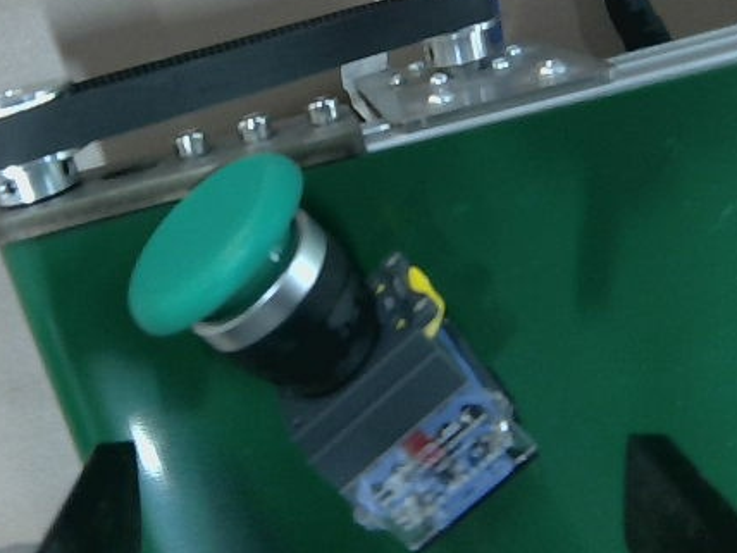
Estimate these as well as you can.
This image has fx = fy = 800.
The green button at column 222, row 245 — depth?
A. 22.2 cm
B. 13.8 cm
B
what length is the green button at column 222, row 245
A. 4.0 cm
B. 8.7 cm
A
